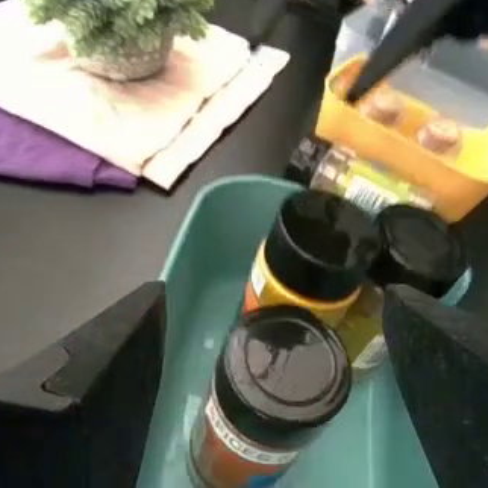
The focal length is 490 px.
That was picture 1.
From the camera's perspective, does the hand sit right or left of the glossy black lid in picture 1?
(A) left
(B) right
A
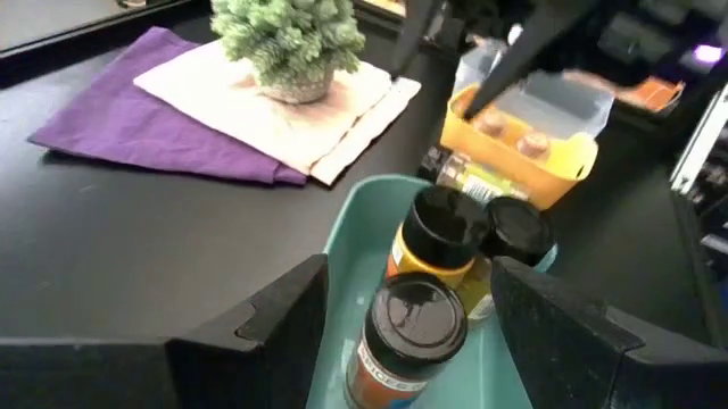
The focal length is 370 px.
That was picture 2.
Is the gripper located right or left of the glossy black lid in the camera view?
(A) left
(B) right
A
